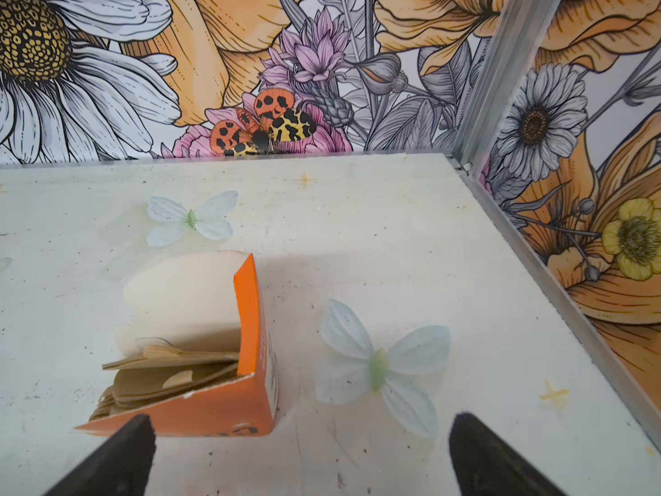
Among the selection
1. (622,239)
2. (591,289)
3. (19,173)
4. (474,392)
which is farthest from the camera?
(19,173)

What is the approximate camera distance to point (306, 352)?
9.30 inches

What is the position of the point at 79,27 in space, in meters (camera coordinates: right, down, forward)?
(-0.283, -0.232, 0.323)

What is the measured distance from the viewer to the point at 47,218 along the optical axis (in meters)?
0.311

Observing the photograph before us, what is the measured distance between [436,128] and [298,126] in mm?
210

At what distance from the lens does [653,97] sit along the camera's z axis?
0.922 feet

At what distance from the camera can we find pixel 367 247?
12.58 inches

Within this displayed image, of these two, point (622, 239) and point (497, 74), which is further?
point (497, 74)

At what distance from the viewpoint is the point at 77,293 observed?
0.824 ft

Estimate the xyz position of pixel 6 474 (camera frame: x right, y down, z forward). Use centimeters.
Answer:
(-19.8, 12.9, 16.2)

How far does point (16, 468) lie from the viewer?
16.5cm

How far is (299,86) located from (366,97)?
9.5cm

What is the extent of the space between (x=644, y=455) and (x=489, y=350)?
0.099 meters

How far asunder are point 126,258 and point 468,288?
331 mm

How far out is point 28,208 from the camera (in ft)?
1.052

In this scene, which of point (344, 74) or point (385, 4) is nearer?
point (385, 4)

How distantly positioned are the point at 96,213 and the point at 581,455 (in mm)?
472

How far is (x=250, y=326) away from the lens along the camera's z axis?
0.123m

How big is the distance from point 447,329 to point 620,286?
7.14 inches

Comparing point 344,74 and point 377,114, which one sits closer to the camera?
point 344,74

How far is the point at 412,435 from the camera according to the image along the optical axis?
0.204 m

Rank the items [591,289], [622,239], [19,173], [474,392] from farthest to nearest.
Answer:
1. [19,173]
2. [591,289]
3. [622,239]
4. [474,392]

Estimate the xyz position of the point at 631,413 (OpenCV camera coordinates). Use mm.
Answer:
(212, 110, 234)
